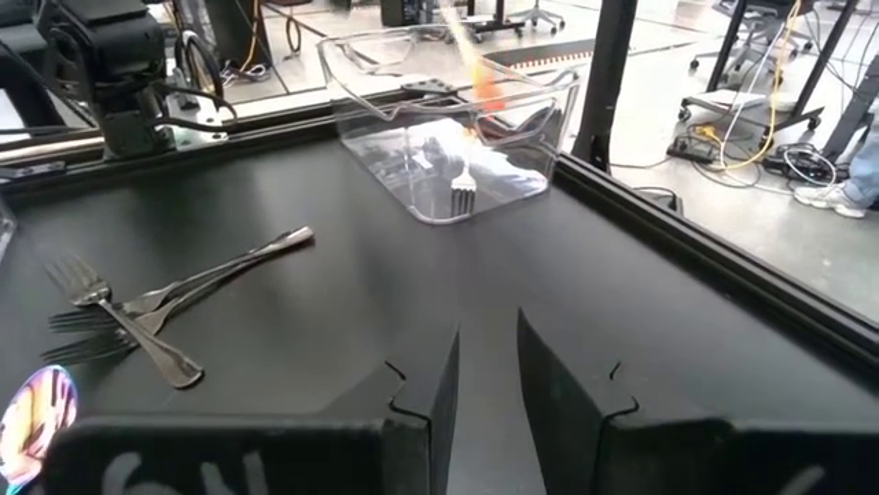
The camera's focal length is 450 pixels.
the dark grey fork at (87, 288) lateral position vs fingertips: 27.1cm to the left
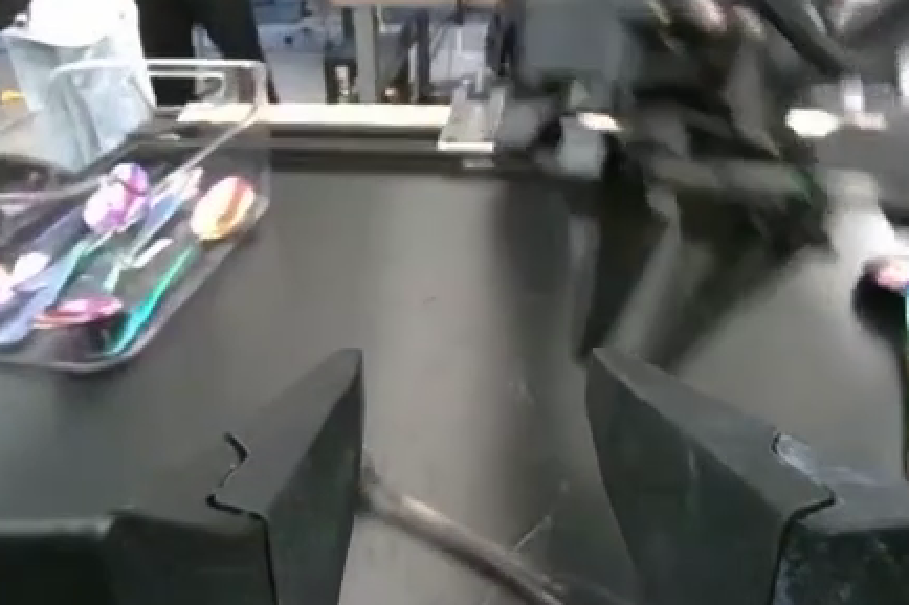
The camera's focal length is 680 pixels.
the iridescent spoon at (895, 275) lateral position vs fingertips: 27.3cm to the right
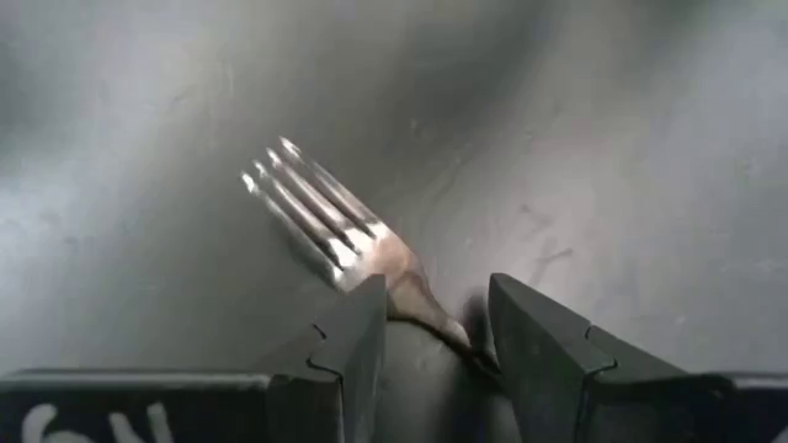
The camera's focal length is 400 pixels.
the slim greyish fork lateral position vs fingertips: 2.4cm to the left
